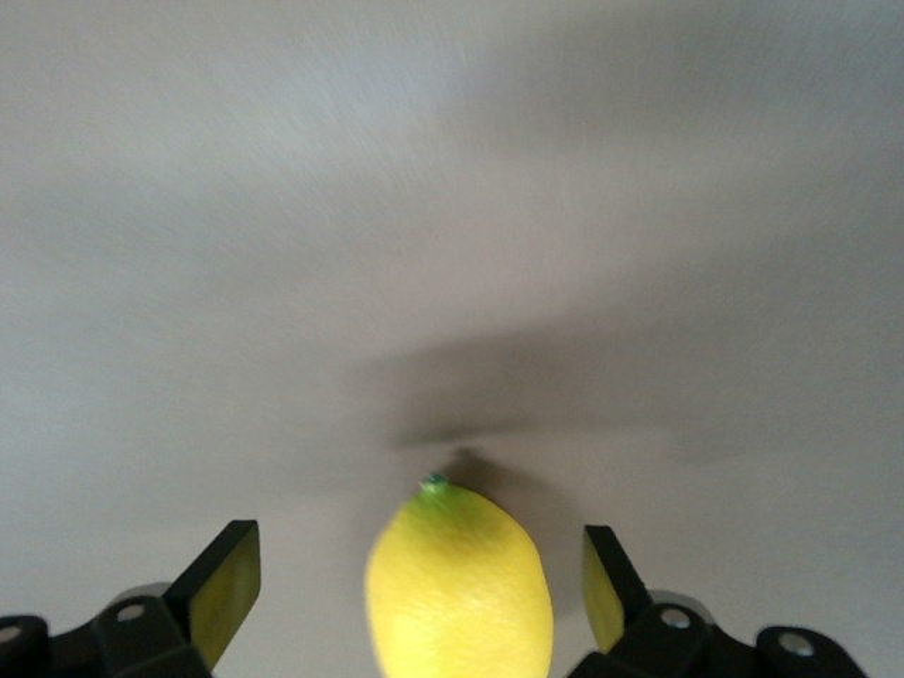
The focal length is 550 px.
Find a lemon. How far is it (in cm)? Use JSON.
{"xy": [459, 592], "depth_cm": 15.8}
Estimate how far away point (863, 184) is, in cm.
14.0
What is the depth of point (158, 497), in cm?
22.5
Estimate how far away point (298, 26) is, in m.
0.144
